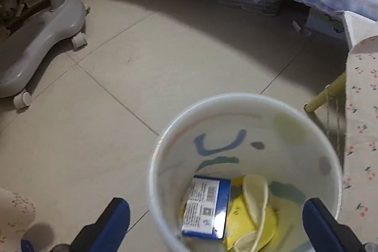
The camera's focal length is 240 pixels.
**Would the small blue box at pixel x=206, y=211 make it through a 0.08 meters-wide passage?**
Yes

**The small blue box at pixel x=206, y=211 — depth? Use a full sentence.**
Relative to the camera, the small blue box at pixel x=206, y=211 sits at a depth of 30.7 centimeters.

